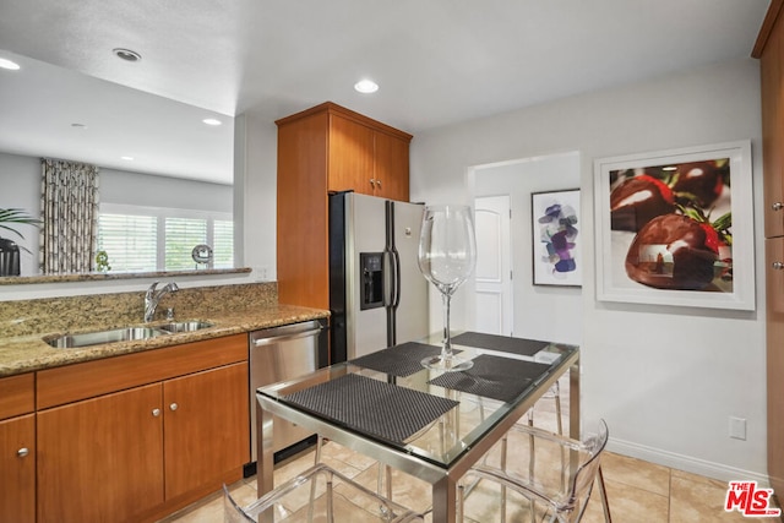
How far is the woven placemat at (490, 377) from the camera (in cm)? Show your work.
Edge pixels: (430, 382), (550, 364)
True size ≈ 38.5 cm
Size in the image = √((550 - 430)² + (382 - 364)²) = 121 px
Focal length ≈ 390 px
Distance from the camera = focal length × true size / size in the image = 390 × 38.5 / 121 = 124.1 cm
